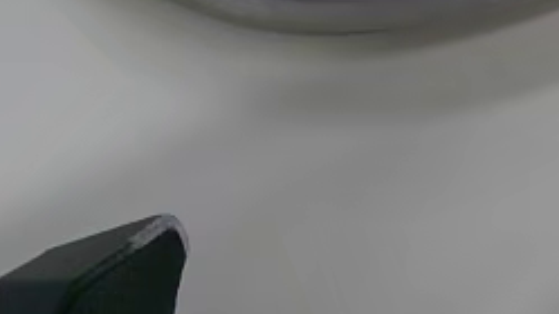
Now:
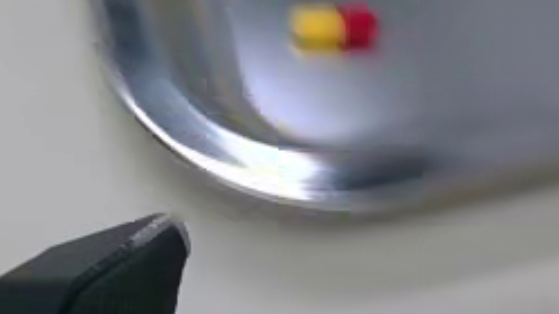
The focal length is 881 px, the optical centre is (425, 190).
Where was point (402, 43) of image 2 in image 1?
out of view
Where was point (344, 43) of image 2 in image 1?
out of view
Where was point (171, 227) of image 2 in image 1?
on the gripper
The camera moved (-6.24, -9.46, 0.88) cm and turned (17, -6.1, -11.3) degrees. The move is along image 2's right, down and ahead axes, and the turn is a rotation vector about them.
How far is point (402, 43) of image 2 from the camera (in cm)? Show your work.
In image 1: out of view, so can't triangulate
Estimated depth ≈ 21.5 cm
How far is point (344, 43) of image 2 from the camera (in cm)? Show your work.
In image 1: out of view, so can't triangulate
Estimated depth ≈ 21.0 cm
